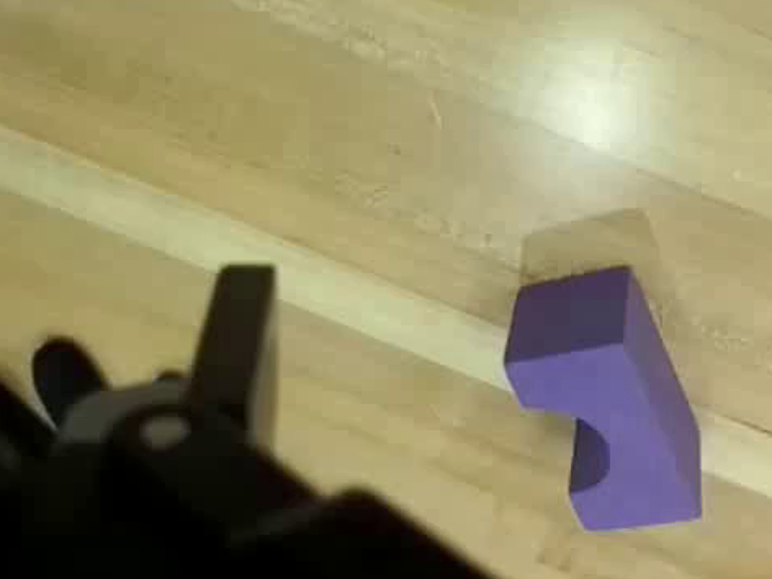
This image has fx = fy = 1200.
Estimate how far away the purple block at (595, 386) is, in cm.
38.3
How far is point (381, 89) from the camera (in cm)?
36.1
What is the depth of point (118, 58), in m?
0.38
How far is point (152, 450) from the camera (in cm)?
10.9
